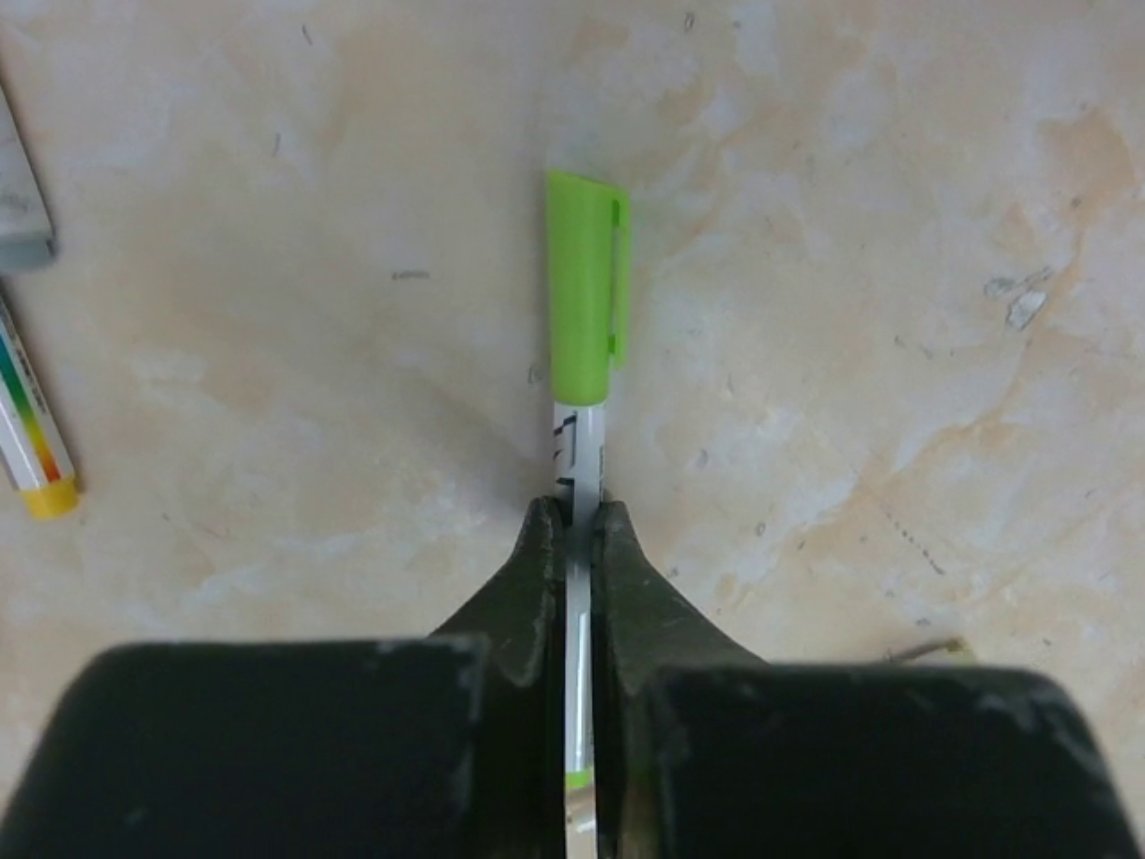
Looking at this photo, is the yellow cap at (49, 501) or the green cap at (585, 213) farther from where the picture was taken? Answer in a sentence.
The yellow cap is more distant.
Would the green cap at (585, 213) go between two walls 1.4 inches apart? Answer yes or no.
Yes.
